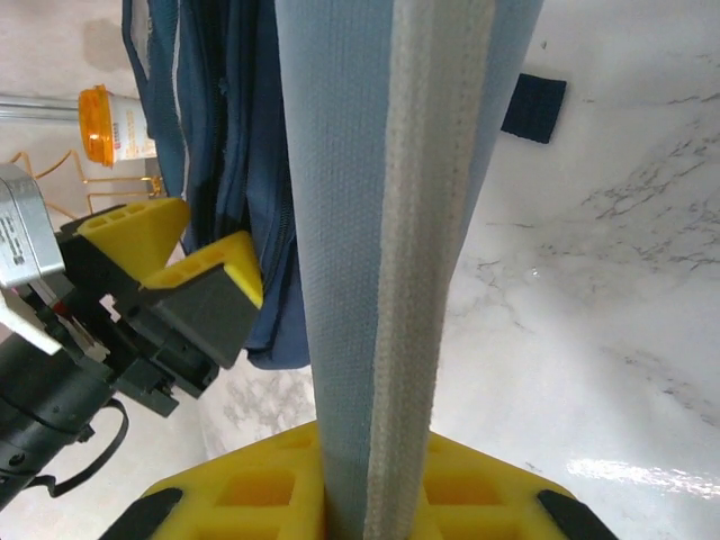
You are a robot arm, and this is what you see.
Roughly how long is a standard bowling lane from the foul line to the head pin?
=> about 18 metres (60 feet)
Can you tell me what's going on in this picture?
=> A gripper with yellow fingers holds a light blue fabric strip with a pale band over a white marbled surface, while a second robot gripper sits near a navy blue fabric item on the left.
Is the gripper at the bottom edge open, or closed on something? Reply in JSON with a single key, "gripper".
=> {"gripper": "closed on something"}
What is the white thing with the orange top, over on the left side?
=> a lidded container, like a cup or bottle
Compute the depth of the point at (686, 146) in camera coordinates. I need it in millimetres. Reply in plain English.
=> Around 141 millimetres.
I need the depth offset of the point at (47, 61) relative to the point at (226, 245), please. I need it in millimetres. Reply in plain English.
=> That's about 479 millimetres.
Which one is closer to the lens, the point at (551, 332) or the point at (174, 456), in this image? Reply in plain English.
=> That would be the point at (551, 332).
Is it the case that the point at (65, 500) is closer to the camera than the case @ (383, 203)? Answer yes or no.
=> No.
